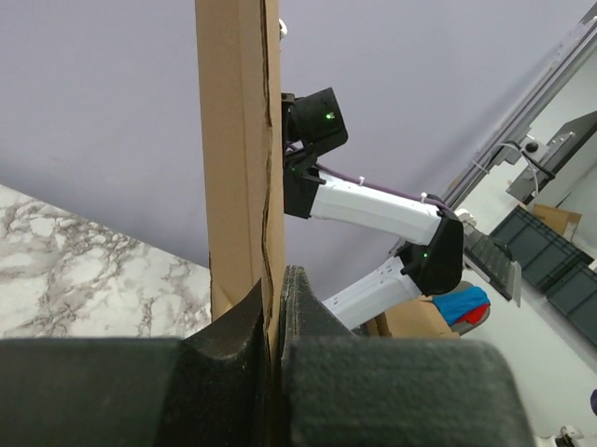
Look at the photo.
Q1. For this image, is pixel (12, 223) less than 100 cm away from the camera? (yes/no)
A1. yes

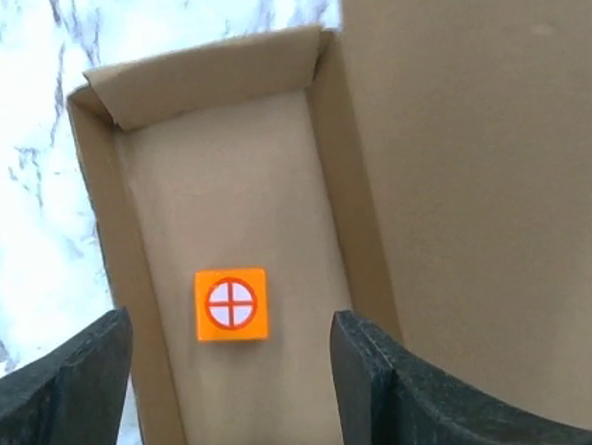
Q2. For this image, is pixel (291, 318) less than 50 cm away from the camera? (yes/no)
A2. yes

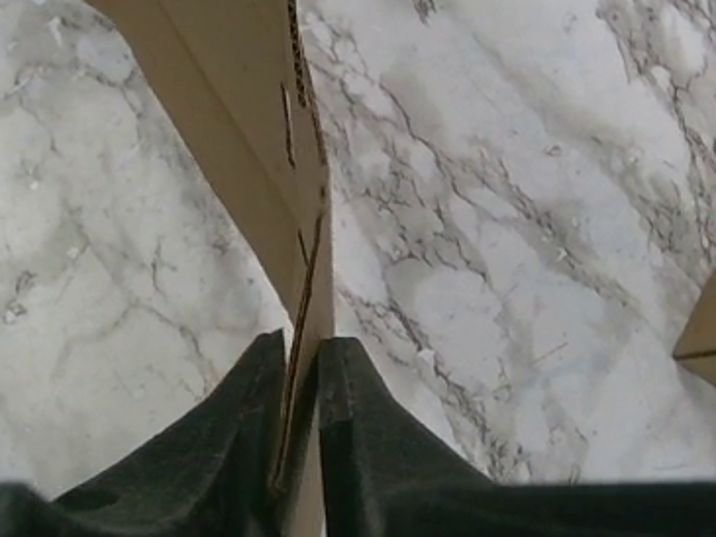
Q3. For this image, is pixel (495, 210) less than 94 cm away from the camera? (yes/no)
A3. yes

